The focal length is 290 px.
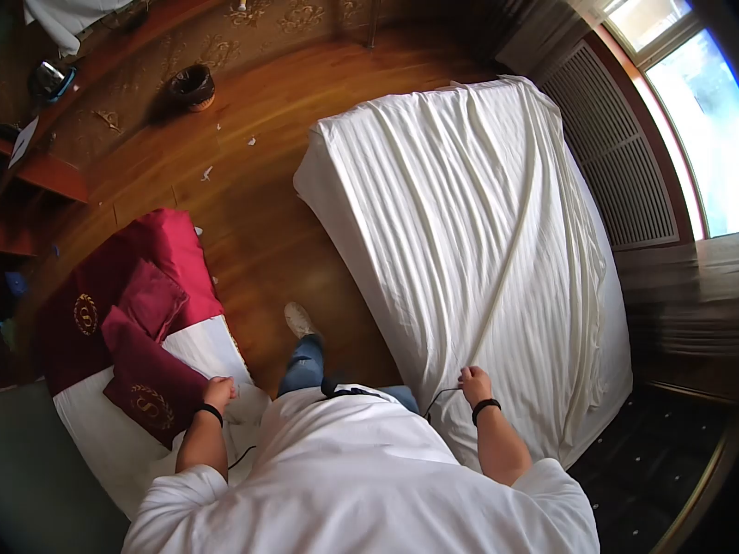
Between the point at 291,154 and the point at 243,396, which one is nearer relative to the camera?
the point at 243,396

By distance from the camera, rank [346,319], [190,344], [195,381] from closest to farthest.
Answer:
1. [195,381]
2. [190,344]
3. [346,319]

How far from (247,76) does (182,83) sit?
41.7cm

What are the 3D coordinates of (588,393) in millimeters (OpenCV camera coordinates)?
(1084, 567, 994)

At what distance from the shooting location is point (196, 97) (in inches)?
44.93

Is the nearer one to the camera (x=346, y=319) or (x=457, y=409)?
(x=457, y=409)

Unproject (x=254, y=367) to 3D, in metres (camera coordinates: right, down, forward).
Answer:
(-0.584, 0.471, 1.327)

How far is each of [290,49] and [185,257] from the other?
1429mm

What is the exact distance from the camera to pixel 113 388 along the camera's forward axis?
2.317ft

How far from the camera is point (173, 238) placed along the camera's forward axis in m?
0.923

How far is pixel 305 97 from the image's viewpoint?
1.343 m

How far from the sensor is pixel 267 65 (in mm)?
1327

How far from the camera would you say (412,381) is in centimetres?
105.2

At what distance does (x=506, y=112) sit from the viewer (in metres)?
1.036

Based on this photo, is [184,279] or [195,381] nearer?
[195,381]

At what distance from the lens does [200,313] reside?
94.1cm

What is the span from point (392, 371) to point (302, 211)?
2.876 feet

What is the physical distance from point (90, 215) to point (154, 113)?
0.846 meters

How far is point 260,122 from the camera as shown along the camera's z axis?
1.307m

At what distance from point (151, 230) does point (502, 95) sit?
1.632 metres

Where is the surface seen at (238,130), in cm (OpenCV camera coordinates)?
(-71.5, -81.9, 131.1)

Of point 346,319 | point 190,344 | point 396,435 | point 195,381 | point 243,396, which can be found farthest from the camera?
point 346,319

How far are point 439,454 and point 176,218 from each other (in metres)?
1.216
